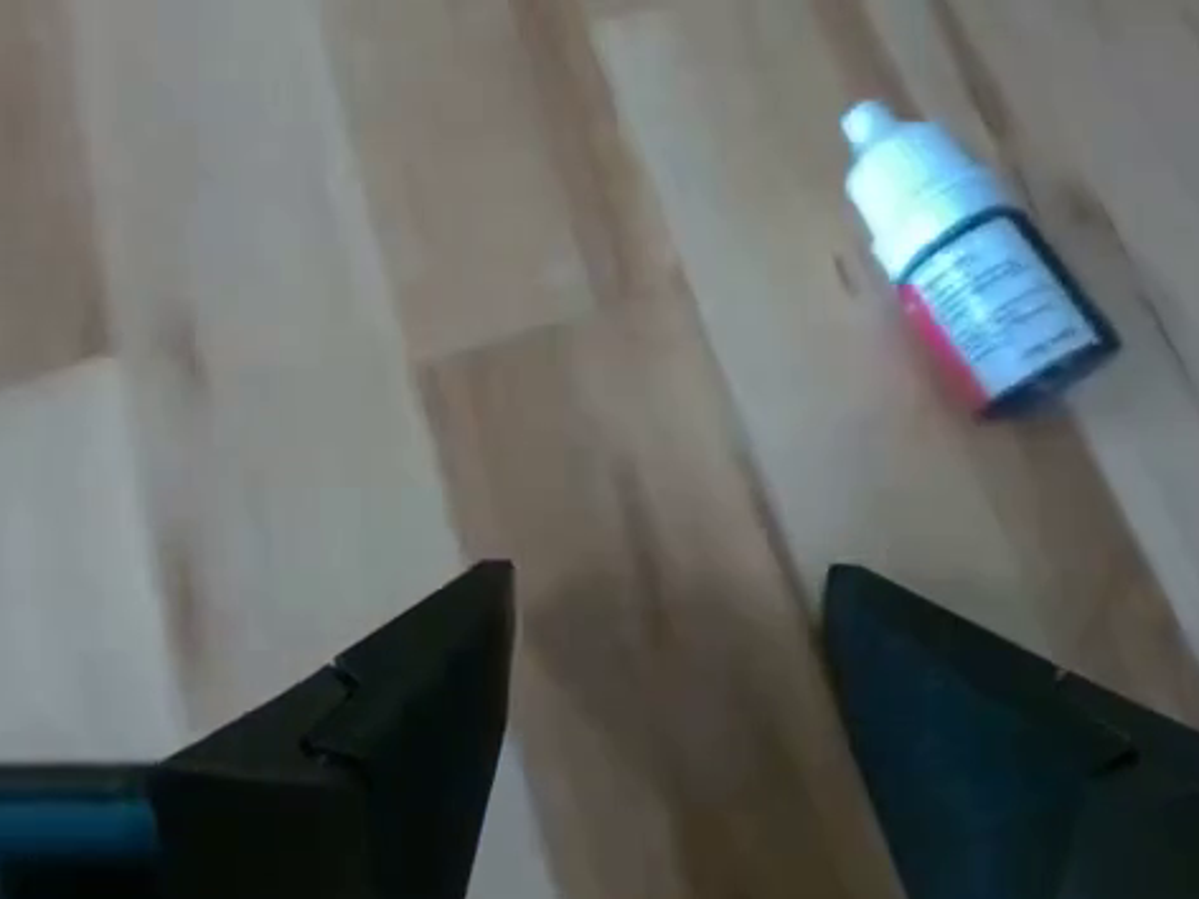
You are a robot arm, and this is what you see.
Operator: The white-capped bottle at (1014, 331) lands on which side, left or right, if the image is flipped top-to-bottom?
Robot: right
Operator: If the robot kept only the right half of the image, would the white-capped bottle at (1014, 331) still be visible?
Robot: yes
